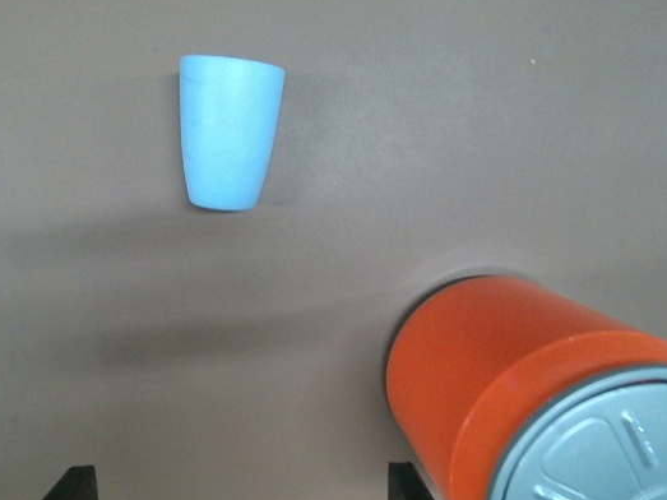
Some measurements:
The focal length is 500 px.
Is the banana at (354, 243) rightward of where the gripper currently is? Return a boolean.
Not found.

